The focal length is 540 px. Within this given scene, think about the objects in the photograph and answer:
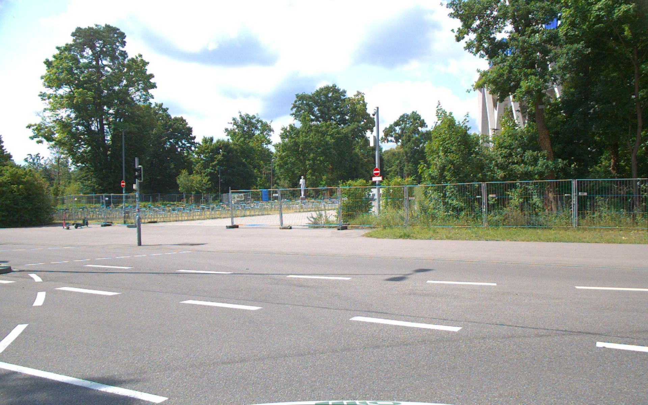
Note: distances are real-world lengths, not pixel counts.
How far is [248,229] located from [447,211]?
10.3 m

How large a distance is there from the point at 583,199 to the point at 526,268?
15052 mm

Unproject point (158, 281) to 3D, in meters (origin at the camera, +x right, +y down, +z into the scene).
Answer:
(-3.47, 1.58, 11.04)

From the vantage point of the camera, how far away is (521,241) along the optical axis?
18720 millimetres

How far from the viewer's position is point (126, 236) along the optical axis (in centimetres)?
2646

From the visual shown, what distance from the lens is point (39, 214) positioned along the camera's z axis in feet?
124

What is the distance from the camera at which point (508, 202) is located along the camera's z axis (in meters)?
22.9

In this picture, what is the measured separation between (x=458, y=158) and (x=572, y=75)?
674 centimetres

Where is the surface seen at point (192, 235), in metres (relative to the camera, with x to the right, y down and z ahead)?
(-6.53, 1.64, 25.94)

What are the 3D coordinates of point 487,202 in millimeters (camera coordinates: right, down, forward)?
(7165, 151, 24674)

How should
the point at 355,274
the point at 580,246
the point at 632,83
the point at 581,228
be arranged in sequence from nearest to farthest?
the point at 355,274
the point at 580,246
the point at 581,228
the point at 632,83

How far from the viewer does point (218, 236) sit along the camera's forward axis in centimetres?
2494

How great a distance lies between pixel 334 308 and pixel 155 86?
224 feet

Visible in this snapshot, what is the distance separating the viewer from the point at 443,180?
25429 millimetres

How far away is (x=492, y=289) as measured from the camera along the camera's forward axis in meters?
9.89

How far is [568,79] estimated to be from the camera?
85.5 feet

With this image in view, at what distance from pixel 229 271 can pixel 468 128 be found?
15900 mm

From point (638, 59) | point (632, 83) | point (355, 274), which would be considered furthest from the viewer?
point (632, 83)

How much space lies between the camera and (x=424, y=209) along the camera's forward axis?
26.1m

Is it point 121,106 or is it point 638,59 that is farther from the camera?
point 121,106

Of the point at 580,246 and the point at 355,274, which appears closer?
the point at 355,274

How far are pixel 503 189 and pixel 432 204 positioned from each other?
128 inches

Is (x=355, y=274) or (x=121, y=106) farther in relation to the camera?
(x=121, y=106)
